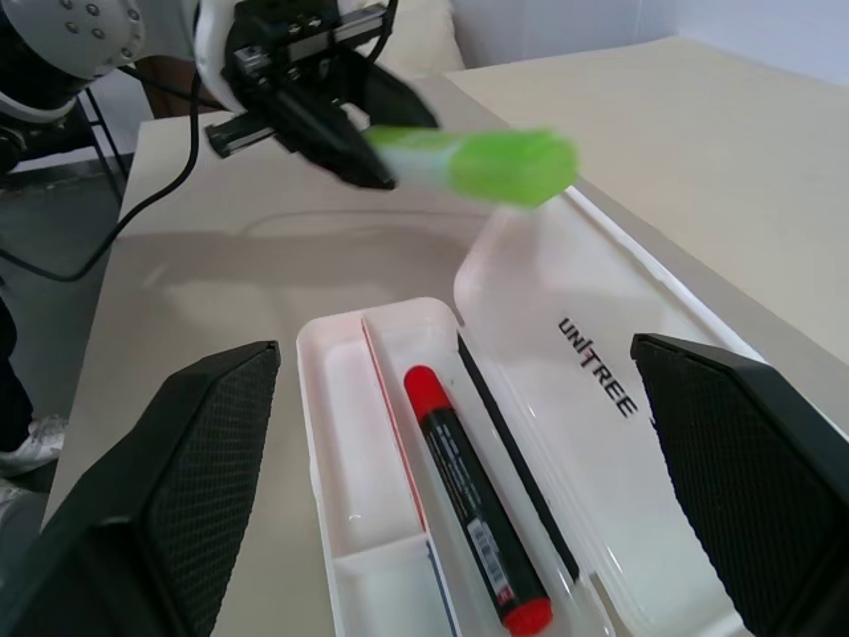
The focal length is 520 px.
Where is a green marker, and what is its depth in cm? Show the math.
Location: (483, 162)
Edge pixels: (469, 196), (470, 132)
Apparent span = sqrt((470 - 469)^2 + (196 - 132)^2) = 64 px
Actual span: about 2.1 cm
Distance = focal length * actual span / apparent span = 520 * 2.1 / 64 = 17.1 cm
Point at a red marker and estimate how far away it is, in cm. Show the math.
Location: (470, 498)
Edge pixels: (454, 510), (493, 490)
Apparent span = sqrt((493 - 454)^2 + (510 - 490)^2) = 44 px
Actual span: about 1.7 cm
Distance = focal length * actual span / apparent span = 520 * 1.7 / 44 = 20.1 cm
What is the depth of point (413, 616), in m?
0.187
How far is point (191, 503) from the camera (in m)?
0.063
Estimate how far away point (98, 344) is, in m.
0.310
